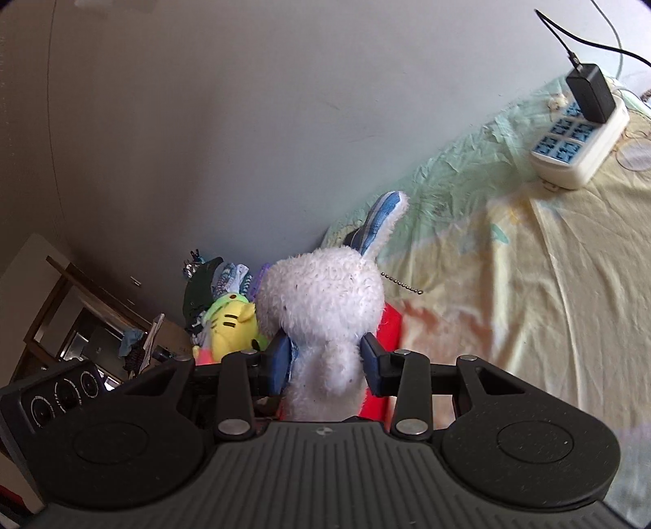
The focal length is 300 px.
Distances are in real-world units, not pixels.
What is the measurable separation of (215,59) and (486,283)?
0.682 meters

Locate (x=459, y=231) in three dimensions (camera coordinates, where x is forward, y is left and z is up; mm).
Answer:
(393, -185, 46)

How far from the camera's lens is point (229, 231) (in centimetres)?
100.1

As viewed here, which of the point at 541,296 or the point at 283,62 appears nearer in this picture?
the point at 541,296

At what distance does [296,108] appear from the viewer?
599 mm

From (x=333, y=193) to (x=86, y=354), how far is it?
411.4 centimetres

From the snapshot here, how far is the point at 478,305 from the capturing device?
0.293m

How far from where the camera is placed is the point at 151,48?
0.521 meters

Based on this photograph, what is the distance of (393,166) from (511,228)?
14.95 inches

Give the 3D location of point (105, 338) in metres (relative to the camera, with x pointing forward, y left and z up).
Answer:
(3.252, 3.002, -1.005)

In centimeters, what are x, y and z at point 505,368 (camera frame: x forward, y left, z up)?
(22.5, -16.0, -9.2)

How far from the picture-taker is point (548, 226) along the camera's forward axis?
0.265m

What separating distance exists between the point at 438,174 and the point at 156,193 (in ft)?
3.049

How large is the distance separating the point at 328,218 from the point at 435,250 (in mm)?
450

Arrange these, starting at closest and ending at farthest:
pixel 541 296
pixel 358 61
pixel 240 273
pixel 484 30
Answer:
1. pixel 541 296
2. pixel 484 30
3. pixel 358 61
4. pixel 240 273

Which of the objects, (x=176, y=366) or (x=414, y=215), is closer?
(x=176, y=366)

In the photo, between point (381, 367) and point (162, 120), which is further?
point (162, 120)

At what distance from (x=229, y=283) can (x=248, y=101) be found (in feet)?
1.817

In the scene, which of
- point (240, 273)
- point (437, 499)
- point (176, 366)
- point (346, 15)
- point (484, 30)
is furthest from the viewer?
point (240, 273)

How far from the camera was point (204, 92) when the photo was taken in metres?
0.611

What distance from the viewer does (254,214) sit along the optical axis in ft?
2.952

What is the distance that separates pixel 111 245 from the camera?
142.6 cm

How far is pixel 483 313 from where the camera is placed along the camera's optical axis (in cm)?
28.2
